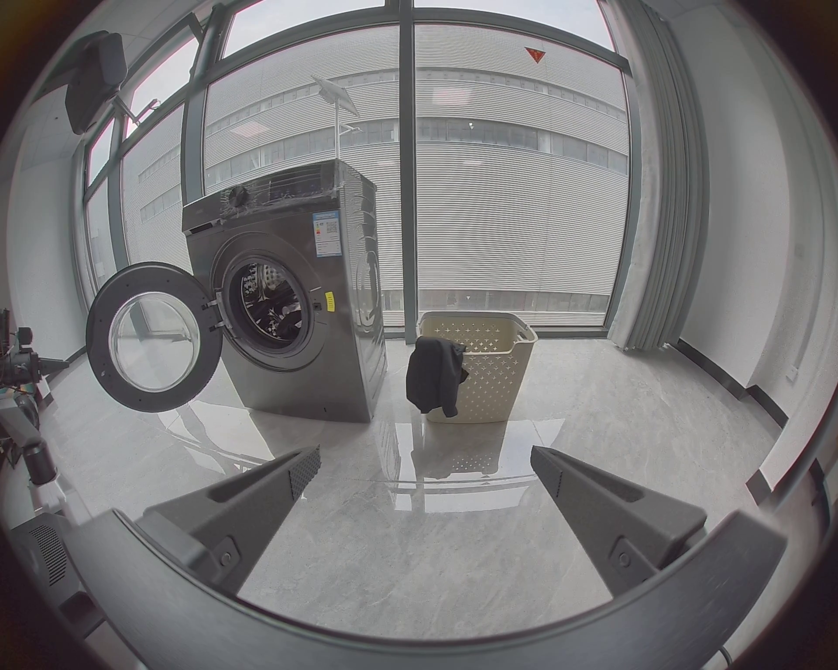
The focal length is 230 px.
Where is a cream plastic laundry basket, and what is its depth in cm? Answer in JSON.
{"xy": [499, 340], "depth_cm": 88.1}
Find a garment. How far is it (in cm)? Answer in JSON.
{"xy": [434, 368], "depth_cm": 62.6}
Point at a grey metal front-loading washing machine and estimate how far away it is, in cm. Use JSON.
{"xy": [283, 247], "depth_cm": 51.8}
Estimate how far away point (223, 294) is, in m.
0.586
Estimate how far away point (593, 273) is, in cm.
127.2
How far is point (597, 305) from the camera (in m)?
1.379
